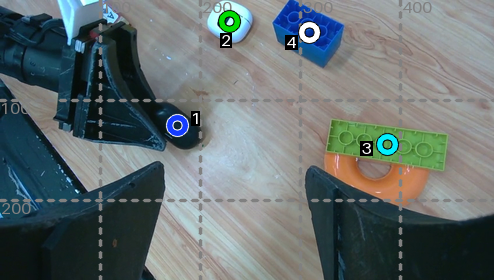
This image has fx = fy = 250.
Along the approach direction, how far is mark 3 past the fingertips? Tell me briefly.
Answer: 5.7 cm along the approach axis.
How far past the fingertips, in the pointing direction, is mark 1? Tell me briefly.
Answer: 10.4 cm forward.
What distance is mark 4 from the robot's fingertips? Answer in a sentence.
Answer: I'd put it at 17.6 cm.
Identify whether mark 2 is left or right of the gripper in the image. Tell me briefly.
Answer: My answer: left.
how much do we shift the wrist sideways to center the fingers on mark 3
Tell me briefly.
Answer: Probably 13.4 cm right.
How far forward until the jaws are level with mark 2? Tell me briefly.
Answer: Still 21.3 cm.
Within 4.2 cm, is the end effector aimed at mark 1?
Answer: No.
